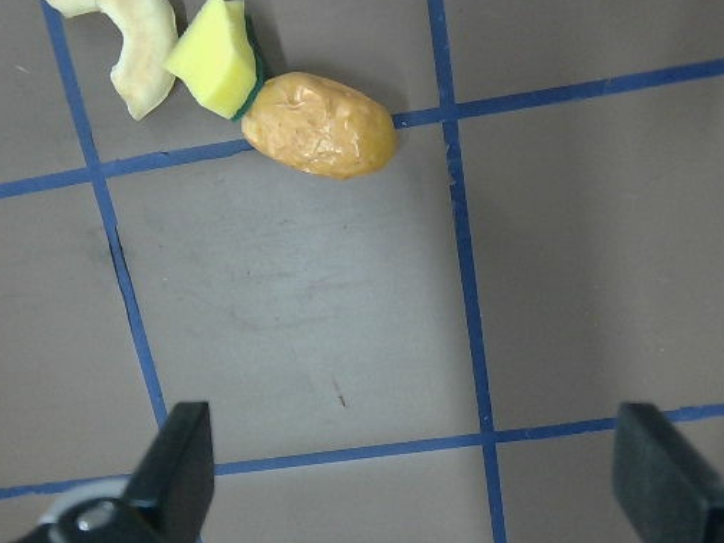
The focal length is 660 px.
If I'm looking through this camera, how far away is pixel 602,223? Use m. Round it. Its depth is about 0.43 meters.
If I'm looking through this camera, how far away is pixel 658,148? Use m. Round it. Its depth is about 0.42 meters.
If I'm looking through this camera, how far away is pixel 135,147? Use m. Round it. Its depth is about 0.44 meters.
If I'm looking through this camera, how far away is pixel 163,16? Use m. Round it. Its depth is about 0.40 meters.
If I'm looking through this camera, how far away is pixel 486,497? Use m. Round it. Its depth is about 0.48 meters.
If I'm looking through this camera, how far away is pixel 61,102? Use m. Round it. Its depth is about 0.44 meters.
